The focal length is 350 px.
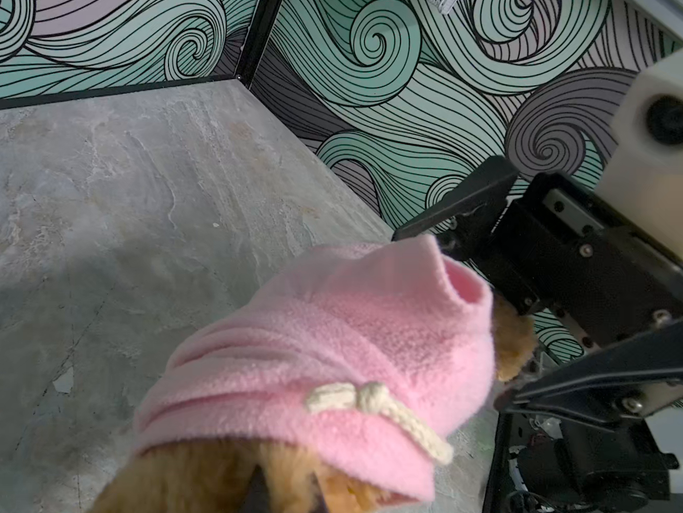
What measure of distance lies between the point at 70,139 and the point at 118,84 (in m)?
0.188

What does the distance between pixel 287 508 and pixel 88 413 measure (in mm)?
272

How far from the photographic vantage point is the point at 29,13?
1.235ft

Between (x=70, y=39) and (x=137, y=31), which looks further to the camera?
(x=137, y=31)

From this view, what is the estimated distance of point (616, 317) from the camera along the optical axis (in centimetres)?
20.1

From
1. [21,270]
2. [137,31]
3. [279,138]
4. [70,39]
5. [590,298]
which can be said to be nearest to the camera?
[590,298]

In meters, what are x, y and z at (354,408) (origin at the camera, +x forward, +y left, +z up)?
(0.093, -0.003, -0.038)

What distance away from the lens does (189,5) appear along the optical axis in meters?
0.570

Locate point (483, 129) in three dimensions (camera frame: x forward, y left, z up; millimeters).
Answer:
(664, -229, 197)

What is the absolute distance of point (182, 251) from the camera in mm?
394

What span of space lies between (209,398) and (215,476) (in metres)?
0.019

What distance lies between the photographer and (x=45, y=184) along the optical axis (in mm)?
340

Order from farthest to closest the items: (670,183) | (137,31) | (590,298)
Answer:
(137,31) > (590,298) > (670,183)

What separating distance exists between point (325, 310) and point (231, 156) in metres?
0.500

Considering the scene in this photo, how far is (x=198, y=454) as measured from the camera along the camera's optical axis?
3.10 inches

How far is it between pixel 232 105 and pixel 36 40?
1.007 feet

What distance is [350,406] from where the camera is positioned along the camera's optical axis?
9.2 centimetres

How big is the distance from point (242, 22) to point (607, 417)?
2.588ft

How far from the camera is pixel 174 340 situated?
32.6 centimetres

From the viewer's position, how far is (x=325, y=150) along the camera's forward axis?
2.566 ft

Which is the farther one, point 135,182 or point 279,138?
point 279,138

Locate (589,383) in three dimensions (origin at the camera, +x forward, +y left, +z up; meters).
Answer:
(0.161, -0.098, -0.049)

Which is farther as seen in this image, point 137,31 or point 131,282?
point 137,31
